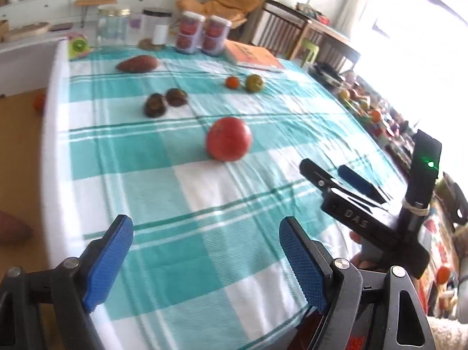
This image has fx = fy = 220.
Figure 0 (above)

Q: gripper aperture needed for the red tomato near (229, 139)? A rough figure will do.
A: About 0.07 metres, judging by the image.
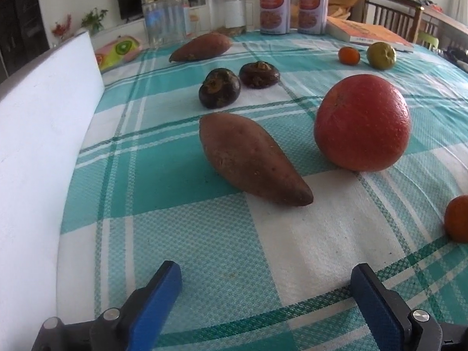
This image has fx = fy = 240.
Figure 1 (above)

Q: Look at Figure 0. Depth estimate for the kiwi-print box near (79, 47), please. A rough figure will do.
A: That's 0.42 metres.
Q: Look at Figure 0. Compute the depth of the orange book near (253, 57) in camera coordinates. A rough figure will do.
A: It's roughly 0.65 metres from the lens.
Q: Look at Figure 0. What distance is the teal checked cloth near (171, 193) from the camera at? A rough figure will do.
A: Roughly 0.28 metres.
